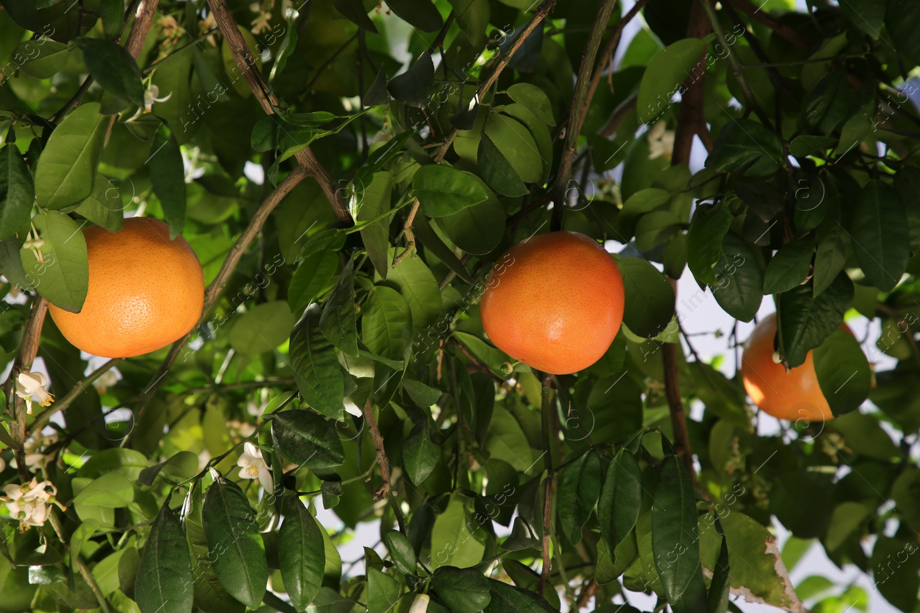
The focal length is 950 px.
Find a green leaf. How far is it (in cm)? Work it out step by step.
Position in the image: (674, 528)
Opposite edges: (671, 455), (675, 600)
Span in pixels = √((675 - 671)² + (600 - 455)²) = 145 px
True span ≈ 9.8 cm
Distance from the camera = focal length × true span / span in pixels = 950 × 9.8 / 145 = 64.2 cm
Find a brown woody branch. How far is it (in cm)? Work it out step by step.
Position in the image: (223, 278)
Opposite edges: (129, 438), (298, 166)
Span in pixels = √((298 - 129)² + (438 - 166)²) = 320 px
True span ≈ 23.6 cm
Distance from the camera = focal length × true span / span in pixels = 950 × 23.6 / 320 = 70.1 cm
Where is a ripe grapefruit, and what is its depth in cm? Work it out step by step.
Position in the image: (134, 290)
Opposite edges: (85, 349), (180, 237)
Span in pixels = √((180 - 85)² + (349 - 237)²) = 147 px
True span ≈ 11.2 cm
Distance from the camera = focal length × true span / span in pixels = 950 × 11.2 / 147 = 72.4 cm
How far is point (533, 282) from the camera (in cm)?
68.5
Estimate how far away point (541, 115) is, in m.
0.701
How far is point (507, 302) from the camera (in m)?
0.697
